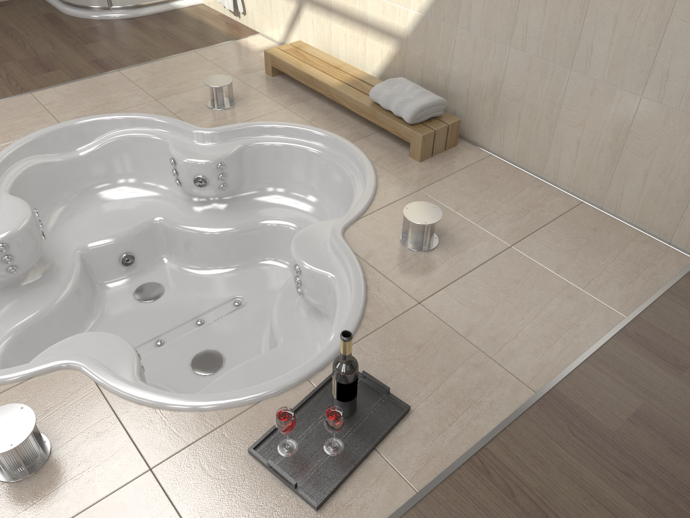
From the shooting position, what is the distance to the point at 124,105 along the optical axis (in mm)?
3173

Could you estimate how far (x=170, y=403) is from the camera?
1707 millimetres

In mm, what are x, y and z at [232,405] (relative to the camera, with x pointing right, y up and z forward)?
(-322, -421, 1717)

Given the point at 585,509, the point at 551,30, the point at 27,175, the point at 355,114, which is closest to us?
the point at 585,509

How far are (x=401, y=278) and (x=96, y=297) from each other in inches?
63.8

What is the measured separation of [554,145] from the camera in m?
2.58

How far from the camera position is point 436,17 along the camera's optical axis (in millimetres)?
2802

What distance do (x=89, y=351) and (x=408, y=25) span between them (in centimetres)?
211

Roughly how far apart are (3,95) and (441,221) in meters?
2.49

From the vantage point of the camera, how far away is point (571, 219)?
2.46 metres

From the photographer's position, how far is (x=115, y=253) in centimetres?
298

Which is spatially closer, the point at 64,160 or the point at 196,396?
the point at 196,396

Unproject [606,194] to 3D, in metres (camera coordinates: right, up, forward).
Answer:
(1.09, 0.27, 2.48)

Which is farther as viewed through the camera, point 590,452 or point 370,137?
point 370,137

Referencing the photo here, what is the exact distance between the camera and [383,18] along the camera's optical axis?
3.07 metres

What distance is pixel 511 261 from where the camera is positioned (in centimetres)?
225

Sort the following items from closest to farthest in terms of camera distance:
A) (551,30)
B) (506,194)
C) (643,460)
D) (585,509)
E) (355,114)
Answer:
(585,509), (643,460), (551,30), (506,194), (355,114)

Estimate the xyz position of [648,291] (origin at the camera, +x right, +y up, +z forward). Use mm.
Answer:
(1085, -114, 2136)

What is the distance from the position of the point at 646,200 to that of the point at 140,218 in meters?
2.35

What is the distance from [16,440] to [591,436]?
4.97ft

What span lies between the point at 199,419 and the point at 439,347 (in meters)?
0.77

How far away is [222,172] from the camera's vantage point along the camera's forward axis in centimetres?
293

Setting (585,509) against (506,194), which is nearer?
(585,509)
